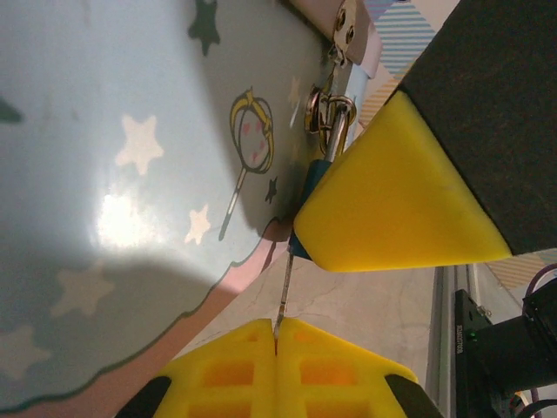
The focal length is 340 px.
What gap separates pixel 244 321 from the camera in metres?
0.191

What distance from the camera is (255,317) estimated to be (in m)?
0.198

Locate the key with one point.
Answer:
[285, 282]

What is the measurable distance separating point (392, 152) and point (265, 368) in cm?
4.7

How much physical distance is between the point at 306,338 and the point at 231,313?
0.117 m

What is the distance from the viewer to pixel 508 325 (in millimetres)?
334

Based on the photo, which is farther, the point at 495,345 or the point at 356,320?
the point at 495,345

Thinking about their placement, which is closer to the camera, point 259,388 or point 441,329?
point 259,388

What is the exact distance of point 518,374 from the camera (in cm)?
31.3

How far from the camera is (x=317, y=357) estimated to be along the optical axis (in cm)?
7.1

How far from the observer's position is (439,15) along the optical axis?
0.527m

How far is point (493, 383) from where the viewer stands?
324 mm

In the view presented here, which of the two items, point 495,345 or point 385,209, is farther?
point 495,345

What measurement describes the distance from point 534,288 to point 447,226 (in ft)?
1.433

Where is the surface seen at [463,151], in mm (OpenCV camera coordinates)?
(32, -10, 57)

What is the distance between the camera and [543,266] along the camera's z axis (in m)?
0.585

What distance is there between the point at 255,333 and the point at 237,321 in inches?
4.36

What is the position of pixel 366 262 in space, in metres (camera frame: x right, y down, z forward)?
(0.019, 0.011, 0.071)
